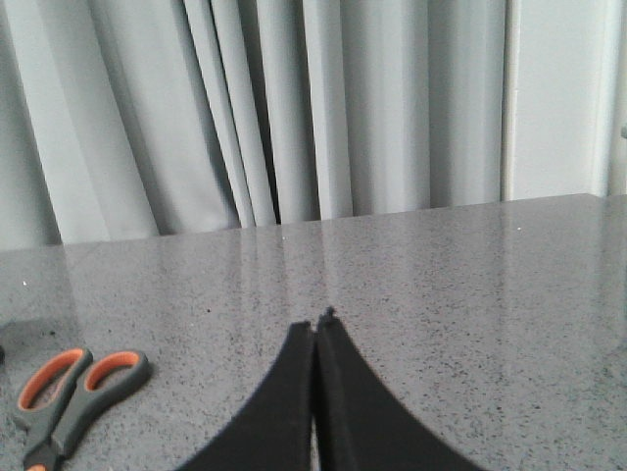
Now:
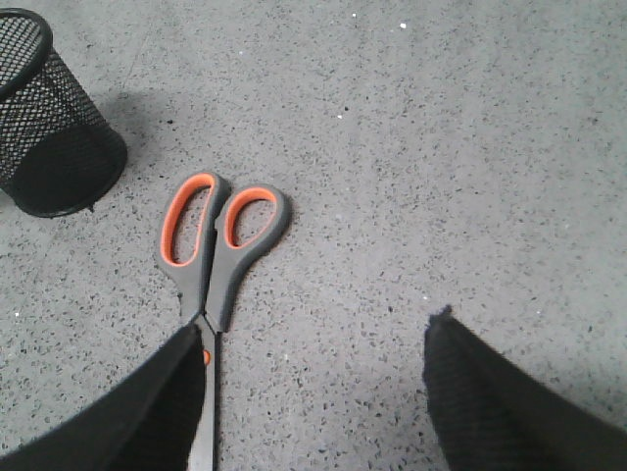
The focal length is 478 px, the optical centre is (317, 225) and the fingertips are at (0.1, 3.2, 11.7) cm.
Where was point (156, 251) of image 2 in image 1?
[11, 411]
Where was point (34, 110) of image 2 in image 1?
out of view
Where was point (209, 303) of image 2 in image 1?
[57, 431]
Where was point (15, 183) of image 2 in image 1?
out of view
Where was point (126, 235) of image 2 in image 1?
out of view
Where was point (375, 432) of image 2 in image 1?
out of view
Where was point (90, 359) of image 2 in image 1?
out of view
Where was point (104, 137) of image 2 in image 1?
out of view
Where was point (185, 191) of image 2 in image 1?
[53, 365]
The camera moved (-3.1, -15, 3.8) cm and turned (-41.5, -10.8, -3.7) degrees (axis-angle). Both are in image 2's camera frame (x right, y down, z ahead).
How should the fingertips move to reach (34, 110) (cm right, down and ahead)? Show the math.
Same point in image 1: out of view, so can't triangulate
Depth ≈ 26.9 cm
Right of the camera ≈ -15.7 cm
Down from the camera ≈ -6.4 cm
From the fingertips = (right, down, depth) − fingertips = (-15.7, -6.4, 26.9) − (0.1, 3.2, 11.7) = (-15.8, -9.6, 15.2) cm
Would the fingertips close on that exact spot? no
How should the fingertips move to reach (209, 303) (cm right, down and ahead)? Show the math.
Same point in image 1: (57, 431)
Lens distortion: small
Without the rotation = (57, 431) rotated by (41.5, 10.8, 3.7) degrees = (170, 52)
Disparity in y = 52 − 303 = -251 px
Pixels from centre = 52 − 225 = -173 px
Depth = (focal length × move down − pixels from centre × move ahead) ÷ disparity = (478 × (-15) − (-173) × 3.8) ÷ (-251) = (-7170 − (-657.4)) ÷ (-251) = -6512.6 ÷ (-251) = 25.9 cm
Right of the camera = (x − centre x) × depth ÷ focal length = (209 − 317) × 25.9 ÷ 478 = -5.9 cm
Down from the camera = (y − centre y) × depth ÷ focal length = (303 − 225) × 25.9 ÷ 478 = 4.2 cm
From the fingertips = (right, down, depth) − fingertips = (-5.9, 4.2, 25.9) − (0.1, 3.2, 11.7) = (-6.0, 1.0, 14.2) cm
Would the fingertips close on that exact spot? no
